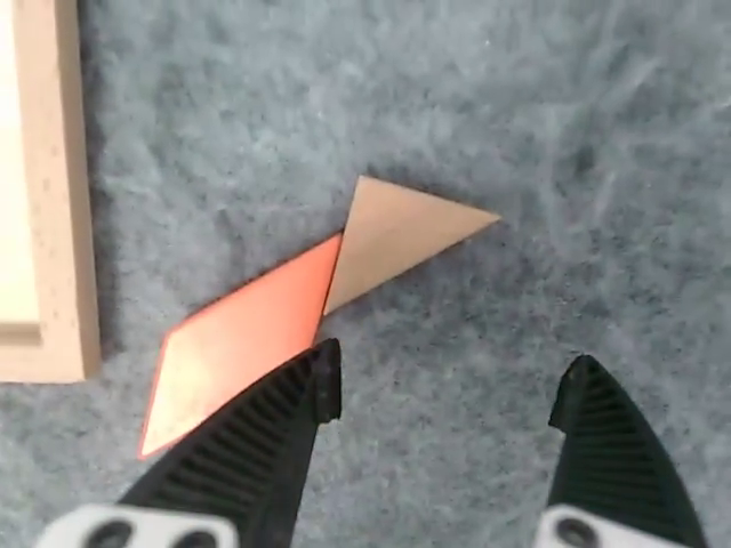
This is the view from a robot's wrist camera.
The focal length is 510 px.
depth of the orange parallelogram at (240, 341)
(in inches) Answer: Roughly 5 in from the viewpoint.
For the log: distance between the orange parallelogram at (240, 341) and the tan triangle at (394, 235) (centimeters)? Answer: They're about 5 cm apart.
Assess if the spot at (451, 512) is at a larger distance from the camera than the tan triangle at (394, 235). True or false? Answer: True.
